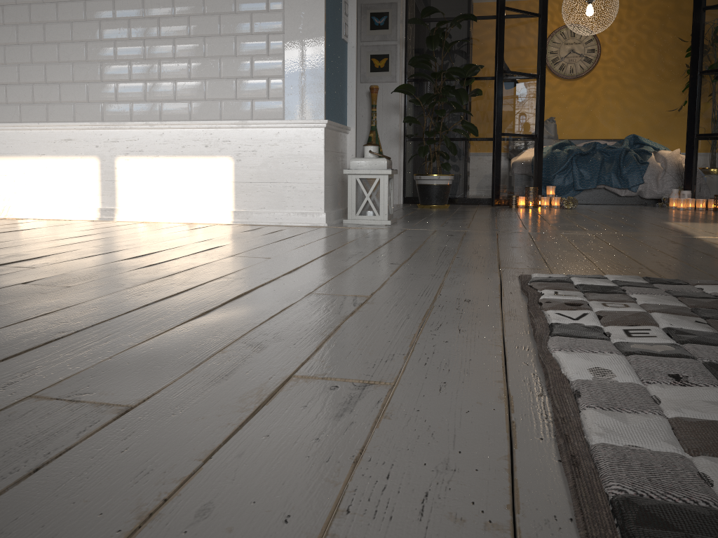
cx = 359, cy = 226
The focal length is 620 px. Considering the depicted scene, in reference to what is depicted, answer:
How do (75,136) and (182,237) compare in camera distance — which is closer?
(182,237)

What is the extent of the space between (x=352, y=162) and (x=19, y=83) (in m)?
2.13

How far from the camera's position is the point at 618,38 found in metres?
8.12

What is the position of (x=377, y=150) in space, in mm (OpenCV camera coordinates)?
(112, -459, 3728)

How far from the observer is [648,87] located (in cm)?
809

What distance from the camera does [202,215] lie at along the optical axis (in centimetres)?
365

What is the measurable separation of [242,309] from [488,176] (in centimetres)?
492

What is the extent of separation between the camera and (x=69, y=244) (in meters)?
2.58

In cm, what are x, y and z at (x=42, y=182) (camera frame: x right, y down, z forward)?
(-198, -28, 388)

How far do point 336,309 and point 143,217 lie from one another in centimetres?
268

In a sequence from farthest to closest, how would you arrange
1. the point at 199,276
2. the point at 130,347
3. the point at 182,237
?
the point at 182,237, the point at 199,276, the point at 130,347

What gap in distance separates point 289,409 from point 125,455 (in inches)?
8.4

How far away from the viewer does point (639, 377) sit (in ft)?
2.87

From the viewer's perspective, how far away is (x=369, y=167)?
3.65 metres

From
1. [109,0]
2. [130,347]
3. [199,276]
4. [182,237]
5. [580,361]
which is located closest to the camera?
[580,361]

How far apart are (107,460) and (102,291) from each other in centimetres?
100

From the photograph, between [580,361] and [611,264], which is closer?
[580,361]

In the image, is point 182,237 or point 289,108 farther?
point 289,108

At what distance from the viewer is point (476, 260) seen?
214cm

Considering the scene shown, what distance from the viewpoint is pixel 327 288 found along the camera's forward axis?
64.6 inches

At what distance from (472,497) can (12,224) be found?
3575 millimetres

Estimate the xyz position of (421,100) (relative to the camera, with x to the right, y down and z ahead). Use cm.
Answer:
(54, -110, 539)

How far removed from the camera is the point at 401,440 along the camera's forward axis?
2.29ft
